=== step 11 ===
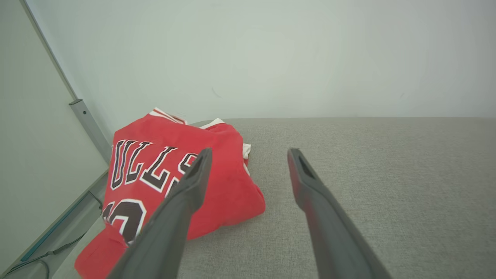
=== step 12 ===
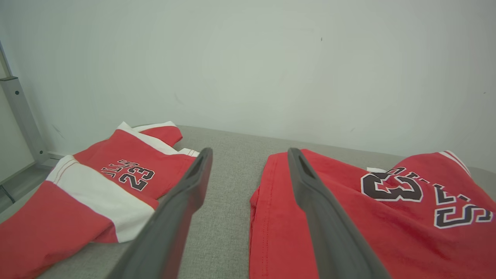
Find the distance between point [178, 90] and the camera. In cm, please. Approximately 57.1 centimetres.
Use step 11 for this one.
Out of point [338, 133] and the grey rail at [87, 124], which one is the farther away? The grey rail at [87, 124] is the farther one.
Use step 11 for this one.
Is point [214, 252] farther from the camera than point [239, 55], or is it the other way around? I think point [239, 55].
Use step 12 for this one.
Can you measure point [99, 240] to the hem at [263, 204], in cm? Close to 16.9 centimetres.
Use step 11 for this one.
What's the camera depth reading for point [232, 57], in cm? Looks like 54.4 centimetres.
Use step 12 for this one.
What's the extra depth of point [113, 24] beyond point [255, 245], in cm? Looks like 30.6 centimetres.
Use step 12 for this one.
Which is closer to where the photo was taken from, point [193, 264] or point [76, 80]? Point [193, 264], I think.
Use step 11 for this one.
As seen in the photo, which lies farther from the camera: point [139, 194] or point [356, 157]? Point [356, 157], it's more distant.
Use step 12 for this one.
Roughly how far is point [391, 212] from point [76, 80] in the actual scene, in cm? Roughly 82.5 centimetres.
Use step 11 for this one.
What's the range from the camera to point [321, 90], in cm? It's roughly 55.5 centimetres from the lens.
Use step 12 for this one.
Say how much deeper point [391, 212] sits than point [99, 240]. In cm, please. Roughly 3.9 centimetres farther from the camera.
